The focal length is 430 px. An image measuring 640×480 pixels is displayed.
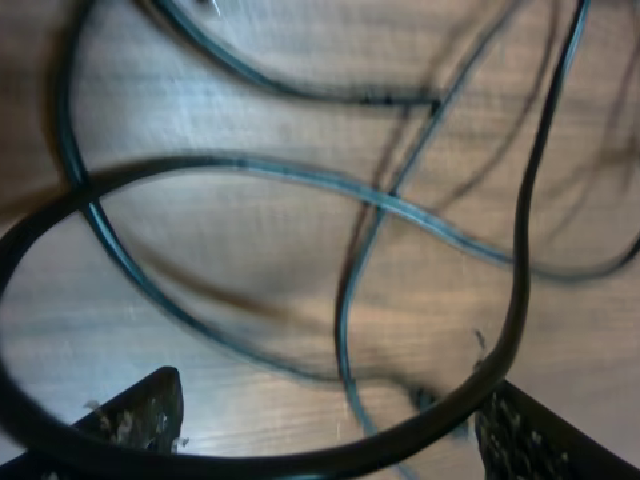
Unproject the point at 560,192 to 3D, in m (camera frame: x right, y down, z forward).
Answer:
(0.119, -0.023, 0.208)

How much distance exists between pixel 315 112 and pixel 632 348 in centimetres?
28.9

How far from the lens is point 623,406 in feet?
1.015

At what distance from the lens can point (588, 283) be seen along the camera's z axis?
242 millimetres

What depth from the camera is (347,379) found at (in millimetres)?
181

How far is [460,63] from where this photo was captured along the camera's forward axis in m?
0.161

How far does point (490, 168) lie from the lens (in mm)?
183

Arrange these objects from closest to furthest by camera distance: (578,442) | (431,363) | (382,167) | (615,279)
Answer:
(578,442) < (382,167) < (431,363) < (615,279)

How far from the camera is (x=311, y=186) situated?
14.9cm

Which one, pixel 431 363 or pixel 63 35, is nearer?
pixel 63 35

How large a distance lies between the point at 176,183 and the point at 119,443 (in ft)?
0.254

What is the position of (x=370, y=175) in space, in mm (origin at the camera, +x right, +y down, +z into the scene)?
(18, -24, 157)

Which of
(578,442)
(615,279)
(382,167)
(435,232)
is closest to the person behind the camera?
(578,442)

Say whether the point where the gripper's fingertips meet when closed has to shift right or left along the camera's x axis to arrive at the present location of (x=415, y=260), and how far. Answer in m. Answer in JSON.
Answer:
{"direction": "right", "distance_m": 0.037}

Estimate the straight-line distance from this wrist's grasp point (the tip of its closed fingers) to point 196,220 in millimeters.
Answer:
69

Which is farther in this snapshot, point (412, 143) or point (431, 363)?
point (431, 363)

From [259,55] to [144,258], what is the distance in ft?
0.227

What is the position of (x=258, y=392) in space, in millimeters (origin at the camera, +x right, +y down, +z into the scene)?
(-23, 57, 163)

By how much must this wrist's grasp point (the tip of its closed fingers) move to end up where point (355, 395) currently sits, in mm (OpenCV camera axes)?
(13, 33, 90)

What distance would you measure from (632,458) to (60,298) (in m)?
0.435

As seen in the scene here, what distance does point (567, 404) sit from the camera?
0.889 feet

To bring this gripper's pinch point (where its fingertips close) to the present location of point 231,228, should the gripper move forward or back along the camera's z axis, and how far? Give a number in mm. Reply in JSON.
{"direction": "forward", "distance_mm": 45}

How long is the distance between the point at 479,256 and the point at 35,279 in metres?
0.168

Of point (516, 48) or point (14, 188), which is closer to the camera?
point (14, 188)

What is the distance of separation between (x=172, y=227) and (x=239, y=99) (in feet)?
0.142

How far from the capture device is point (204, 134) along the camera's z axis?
12.8 centimetres

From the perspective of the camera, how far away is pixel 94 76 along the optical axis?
113 mm
